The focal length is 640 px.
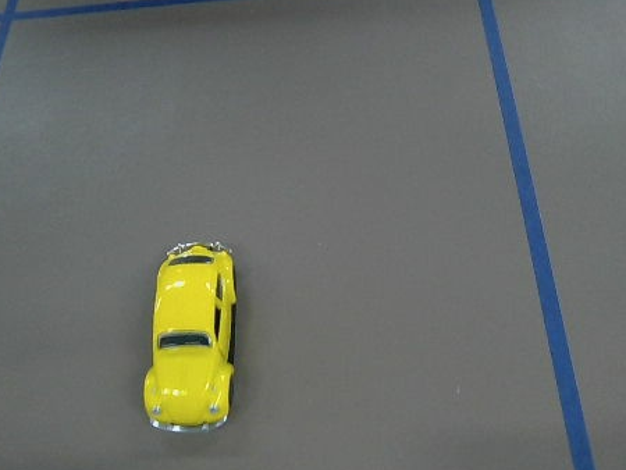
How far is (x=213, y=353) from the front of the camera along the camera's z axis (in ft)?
1.130

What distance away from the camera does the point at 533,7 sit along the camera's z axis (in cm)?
49.7

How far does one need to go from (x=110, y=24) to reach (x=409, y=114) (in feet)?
0.867

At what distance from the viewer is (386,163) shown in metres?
0.434

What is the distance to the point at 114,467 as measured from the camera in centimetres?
34.3

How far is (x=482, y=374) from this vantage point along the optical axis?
0.356 metres

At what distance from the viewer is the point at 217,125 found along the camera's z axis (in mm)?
464

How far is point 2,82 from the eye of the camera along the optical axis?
19.88 inches

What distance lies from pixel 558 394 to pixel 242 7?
0.375 meters

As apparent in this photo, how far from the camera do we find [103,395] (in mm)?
365

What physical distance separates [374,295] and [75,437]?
0.625 ft

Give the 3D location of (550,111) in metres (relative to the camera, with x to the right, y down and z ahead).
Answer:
(0.159, -0.083, 0.445)

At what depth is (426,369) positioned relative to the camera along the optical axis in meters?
0.359

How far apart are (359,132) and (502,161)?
97mm

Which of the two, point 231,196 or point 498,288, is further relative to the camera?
point 231,196

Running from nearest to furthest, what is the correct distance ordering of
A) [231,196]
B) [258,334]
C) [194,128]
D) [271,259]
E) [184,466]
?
[184,466] → [258,334] → [271,259] → [231,196] → [194,128]

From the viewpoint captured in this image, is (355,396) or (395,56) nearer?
(355,396)

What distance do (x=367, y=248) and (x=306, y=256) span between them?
1.51 inches

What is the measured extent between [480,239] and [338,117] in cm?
13.4

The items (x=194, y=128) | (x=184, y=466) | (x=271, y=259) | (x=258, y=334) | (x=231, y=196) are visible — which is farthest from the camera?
(x=194, y=128)

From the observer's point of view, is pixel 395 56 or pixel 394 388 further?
pixel 395 56

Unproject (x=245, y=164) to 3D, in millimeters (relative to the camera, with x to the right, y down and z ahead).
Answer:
(-47, -49, 443)

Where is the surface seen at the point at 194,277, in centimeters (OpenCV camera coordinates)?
(-6.7, 2.4, 35.9)
